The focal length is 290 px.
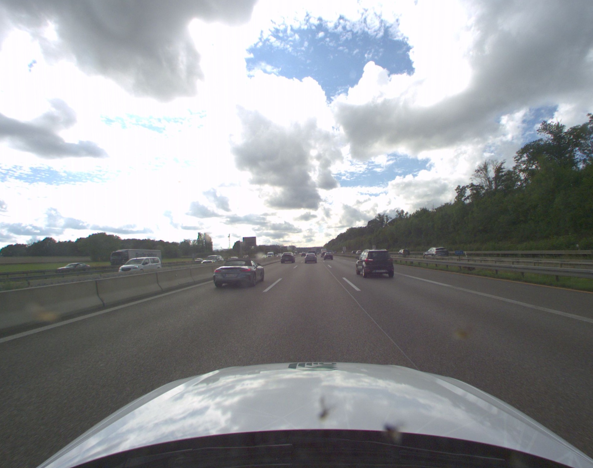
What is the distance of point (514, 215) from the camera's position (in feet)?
125

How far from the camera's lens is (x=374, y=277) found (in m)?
15.7

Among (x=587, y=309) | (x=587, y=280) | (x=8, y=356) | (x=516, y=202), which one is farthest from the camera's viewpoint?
(x=516, y=202)

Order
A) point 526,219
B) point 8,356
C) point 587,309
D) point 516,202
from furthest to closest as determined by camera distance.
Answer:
point 516,202, point 526,219, point 587,309, point 8,356

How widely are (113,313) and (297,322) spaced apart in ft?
17.8

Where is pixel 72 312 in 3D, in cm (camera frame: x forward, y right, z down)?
(807, -600, 210)

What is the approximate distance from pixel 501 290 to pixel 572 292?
203 centimetres

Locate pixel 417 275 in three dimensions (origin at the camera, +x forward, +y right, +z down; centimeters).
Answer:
(1676, 711, 243)

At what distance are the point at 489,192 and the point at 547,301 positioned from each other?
183ft

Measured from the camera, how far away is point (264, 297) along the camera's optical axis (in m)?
10.0

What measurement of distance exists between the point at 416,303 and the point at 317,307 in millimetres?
2813

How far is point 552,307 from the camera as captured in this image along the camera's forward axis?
22.8ft

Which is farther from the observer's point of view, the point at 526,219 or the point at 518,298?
the point at 526,219

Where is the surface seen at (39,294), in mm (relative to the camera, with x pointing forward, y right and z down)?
(7394, -6266, 1494)

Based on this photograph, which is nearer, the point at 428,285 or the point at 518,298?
the point at 518,298

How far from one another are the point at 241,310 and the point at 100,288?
4919 millimetres

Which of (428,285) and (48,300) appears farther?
(428,285)

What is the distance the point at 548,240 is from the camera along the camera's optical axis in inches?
1125

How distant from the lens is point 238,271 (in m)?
11.7

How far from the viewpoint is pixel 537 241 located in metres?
32.5

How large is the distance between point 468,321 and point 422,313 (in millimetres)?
1112

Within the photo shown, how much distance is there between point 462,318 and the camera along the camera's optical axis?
20.3 feet

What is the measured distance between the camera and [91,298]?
8.98 m
